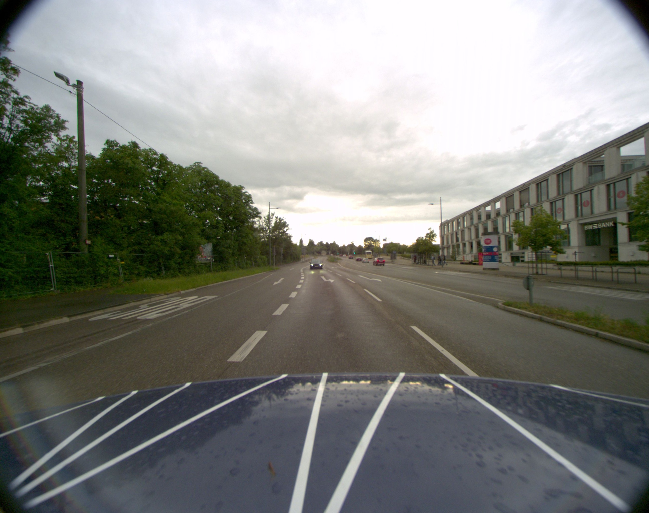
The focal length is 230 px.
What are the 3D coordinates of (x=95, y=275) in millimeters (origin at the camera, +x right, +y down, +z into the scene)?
(-13217, 943, 13089)

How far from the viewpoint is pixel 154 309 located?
8.52 meters

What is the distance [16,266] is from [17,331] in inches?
270

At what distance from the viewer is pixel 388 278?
17154 mm

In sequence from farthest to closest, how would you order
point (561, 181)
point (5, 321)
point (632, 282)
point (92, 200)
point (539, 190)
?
point (539, 190) → point (561, 181) → point (92, 200) → point (632, 282) → point (5, 321)

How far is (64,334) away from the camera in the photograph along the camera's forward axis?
6055mm

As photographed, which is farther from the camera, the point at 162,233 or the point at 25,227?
the point at 162,233

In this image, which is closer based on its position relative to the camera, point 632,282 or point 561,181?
point 632,282

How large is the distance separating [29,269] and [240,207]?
21.3 meters

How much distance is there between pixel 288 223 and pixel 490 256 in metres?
46.3

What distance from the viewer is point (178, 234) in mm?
18888

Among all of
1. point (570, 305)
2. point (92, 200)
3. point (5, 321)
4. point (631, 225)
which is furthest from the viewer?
point (92, 200)

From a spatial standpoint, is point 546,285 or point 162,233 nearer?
point 546,285

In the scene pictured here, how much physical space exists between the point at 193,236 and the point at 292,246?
1884 inches

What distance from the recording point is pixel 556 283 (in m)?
14.5

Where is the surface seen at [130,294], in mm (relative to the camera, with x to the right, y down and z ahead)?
(-9335, 1691, 10888)

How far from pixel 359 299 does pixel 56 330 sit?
29.9 feet

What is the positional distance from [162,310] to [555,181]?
5165 cm

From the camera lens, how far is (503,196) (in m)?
48.5

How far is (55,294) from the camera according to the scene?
1054 centimetres

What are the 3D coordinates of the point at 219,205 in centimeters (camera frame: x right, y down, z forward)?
(-1255, -634, 2699)

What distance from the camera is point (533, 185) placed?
39930mm

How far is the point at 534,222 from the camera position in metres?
17.5
